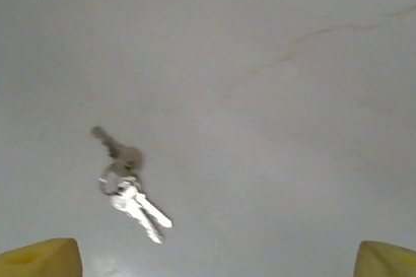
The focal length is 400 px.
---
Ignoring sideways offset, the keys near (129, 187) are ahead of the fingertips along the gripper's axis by 10.8 centimeters.
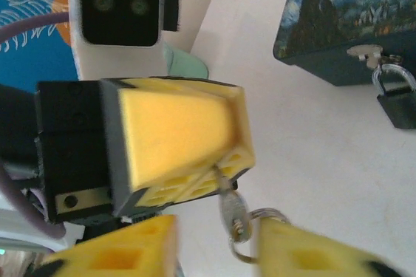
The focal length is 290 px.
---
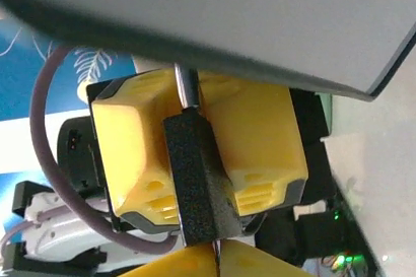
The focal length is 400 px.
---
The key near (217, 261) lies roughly 1.6 centimeters from the fingertips.
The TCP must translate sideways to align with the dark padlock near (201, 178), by 0.4 centimeters to the left.
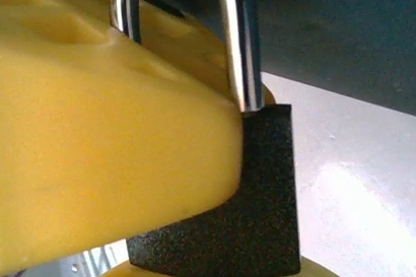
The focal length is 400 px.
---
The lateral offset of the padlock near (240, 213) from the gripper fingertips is 0.3 centimeters to the right.
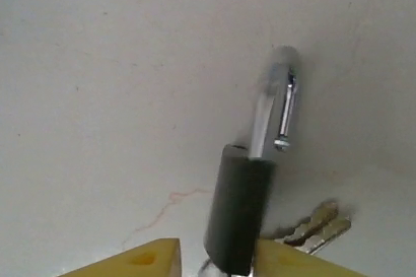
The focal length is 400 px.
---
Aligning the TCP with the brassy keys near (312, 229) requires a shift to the right.
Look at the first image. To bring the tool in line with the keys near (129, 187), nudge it left.
